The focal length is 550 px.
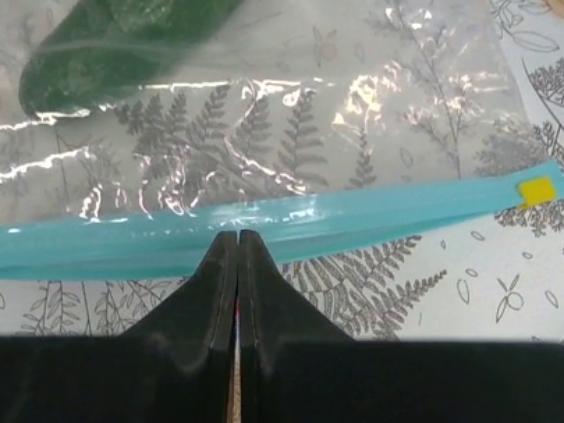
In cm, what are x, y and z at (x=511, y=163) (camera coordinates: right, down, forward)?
(9.8, -2.1, 23.9)

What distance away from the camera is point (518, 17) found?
0.813 ft

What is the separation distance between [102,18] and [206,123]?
2.43 inches

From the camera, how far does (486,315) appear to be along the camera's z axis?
0.231 m

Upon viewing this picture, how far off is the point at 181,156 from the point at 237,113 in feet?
0.102

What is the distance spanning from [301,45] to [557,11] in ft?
0.383

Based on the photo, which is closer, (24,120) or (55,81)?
(55,81)

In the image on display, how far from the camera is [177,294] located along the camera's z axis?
9.9 cm

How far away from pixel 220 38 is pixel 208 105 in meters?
0.032

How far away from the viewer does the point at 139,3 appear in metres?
0.206

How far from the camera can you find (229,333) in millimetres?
84

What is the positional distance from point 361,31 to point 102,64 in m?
0.116

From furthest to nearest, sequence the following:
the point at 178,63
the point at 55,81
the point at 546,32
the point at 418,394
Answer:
the point at 546,32, the point at 178,63, the point at 55,81, the point at 418,394

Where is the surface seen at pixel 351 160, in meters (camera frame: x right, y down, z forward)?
(0.030, -0.022, 0.238)

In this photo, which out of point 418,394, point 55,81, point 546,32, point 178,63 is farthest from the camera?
point 546,32

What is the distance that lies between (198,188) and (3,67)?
108mm

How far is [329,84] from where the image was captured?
24.2cm

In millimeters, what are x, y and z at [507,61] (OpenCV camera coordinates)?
(100, -67, 245)

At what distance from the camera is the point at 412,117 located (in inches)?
9.48

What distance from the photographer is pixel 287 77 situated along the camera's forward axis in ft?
0.794

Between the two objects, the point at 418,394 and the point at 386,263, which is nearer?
the point at 418,394

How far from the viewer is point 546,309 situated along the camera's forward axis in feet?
0.760

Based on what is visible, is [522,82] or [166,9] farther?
[522,82]
